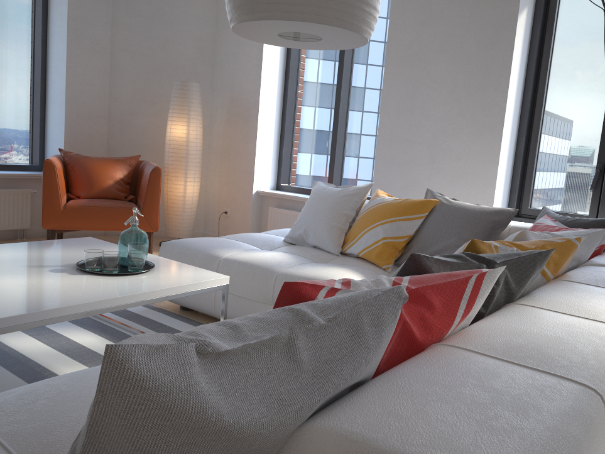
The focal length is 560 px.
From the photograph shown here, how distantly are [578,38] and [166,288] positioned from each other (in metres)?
3.47

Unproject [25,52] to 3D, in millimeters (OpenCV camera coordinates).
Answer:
(-2597, -1635, 5242)

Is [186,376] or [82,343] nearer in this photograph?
[186,376]

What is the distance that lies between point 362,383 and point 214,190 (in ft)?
16.3

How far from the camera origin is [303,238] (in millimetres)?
3505

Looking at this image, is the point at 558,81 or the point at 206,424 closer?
the point at 206,424

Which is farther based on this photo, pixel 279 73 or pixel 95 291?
pixel 279 73

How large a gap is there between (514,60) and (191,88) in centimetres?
279

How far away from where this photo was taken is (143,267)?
2418 millimetres

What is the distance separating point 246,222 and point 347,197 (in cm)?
218

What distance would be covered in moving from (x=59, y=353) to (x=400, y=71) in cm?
313

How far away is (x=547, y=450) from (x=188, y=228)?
4.89 m

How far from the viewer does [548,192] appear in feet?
13.7

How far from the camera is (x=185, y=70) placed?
553cm

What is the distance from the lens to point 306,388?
26.1 inches

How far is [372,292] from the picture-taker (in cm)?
82

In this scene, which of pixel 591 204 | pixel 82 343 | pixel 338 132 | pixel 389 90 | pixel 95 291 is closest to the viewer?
pixel 95 291

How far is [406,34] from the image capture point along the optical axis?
428 cm

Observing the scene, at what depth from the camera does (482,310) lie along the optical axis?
1.29 m

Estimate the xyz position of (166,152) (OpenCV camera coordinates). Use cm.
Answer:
(-127, -69, 520)

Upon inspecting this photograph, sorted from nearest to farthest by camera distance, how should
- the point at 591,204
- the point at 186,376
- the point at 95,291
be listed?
the point at 186,376 → the point at 95,291 → the point at 591,204

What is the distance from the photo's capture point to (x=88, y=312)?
1.94 metres

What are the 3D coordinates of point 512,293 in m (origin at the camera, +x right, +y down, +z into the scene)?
(0.51, 0.16, 1.35)
